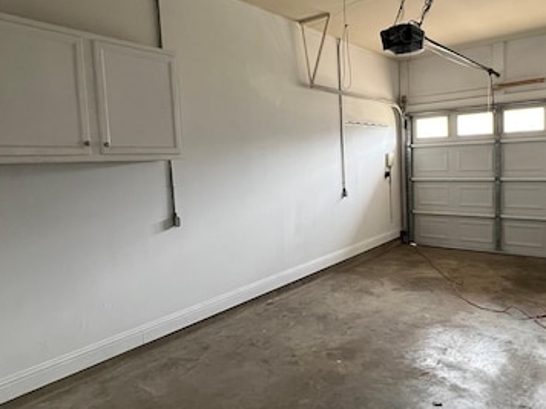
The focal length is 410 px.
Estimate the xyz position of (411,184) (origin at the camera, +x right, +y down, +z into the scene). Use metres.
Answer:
(2.32, -0.33, 6.44)

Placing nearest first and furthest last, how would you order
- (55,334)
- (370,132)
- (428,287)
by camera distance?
(55,334) < (428,287) < (370,132)

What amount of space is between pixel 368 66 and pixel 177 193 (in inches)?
145

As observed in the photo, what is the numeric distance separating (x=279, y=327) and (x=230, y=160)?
1.62 m

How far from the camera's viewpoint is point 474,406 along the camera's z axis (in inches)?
87.7

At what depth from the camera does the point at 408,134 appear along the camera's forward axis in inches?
252

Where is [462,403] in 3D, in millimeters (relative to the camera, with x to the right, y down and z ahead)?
(1108, 1154, 2269)

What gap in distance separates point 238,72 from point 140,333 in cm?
249

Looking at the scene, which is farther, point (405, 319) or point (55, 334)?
point (405, 319)

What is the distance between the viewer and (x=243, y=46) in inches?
159

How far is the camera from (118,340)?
3.26 metres

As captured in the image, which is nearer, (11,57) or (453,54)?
(11,57)

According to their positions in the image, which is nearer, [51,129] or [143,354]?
[51,129]

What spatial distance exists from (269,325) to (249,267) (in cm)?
76

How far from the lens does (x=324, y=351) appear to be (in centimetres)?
306

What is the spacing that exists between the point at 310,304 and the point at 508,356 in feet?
6.08

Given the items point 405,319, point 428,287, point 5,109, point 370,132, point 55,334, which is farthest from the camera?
point 370,132

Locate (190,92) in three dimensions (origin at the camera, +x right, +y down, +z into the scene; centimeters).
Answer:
(-69, -98, 363)

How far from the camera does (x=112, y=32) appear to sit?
3.14 m

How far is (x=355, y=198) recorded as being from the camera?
560 cm

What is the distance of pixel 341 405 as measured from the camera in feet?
7.81

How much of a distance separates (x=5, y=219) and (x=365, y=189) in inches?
169

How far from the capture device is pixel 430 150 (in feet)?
20.4
